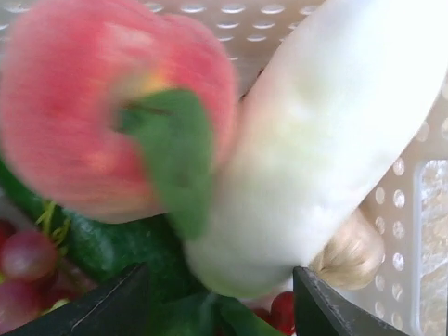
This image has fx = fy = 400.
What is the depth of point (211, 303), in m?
0.17
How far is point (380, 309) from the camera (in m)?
0.21
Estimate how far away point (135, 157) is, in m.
0.12
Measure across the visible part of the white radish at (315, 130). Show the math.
Actual size ≈ 5.5 cm
Edges: (252, 87), (382, 175)
Apparent size = √((382 - 252)² + (175 - 87)²) = 157 px
